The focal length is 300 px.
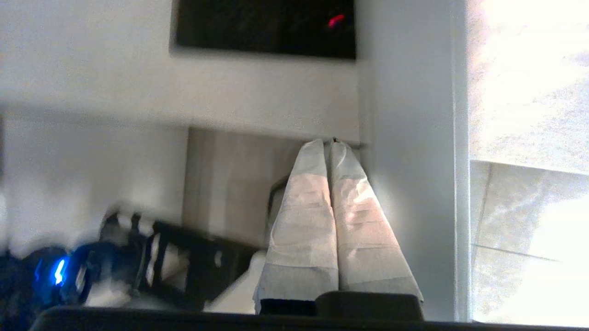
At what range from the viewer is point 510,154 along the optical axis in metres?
0.328

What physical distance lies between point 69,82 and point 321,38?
1.457 feet

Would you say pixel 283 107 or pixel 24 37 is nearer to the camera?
pixel 283 107

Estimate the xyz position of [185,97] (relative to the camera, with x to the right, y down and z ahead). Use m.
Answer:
(-0.164, -0.102, 0.439)

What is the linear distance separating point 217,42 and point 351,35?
0.187 meters

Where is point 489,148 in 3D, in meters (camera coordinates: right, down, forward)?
(0.220, -0.020, 0.334)

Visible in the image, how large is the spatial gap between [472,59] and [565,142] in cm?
13.1

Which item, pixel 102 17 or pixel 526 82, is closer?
pixel 526 82

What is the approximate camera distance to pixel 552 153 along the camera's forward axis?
0.315 m

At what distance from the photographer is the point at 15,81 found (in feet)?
1.786

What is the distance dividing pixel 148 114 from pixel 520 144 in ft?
1.642

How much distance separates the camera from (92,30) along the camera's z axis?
18.85 inches

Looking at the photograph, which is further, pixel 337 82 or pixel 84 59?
pixel 84 59

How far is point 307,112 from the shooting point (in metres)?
0.388

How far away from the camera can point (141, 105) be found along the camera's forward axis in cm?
46.4

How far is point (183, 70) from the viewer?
17.16 inches

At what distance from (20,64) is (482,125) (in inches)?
29.79

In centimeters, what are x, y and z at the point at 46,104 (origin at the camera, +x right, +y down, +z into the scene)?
(-45.1, -11.1, 52.8)

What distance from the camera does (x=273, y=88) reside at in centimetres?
39.8

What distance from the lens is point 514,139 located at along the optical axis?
0.324 meters

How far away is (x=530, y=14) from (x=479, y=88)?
0.084 meters
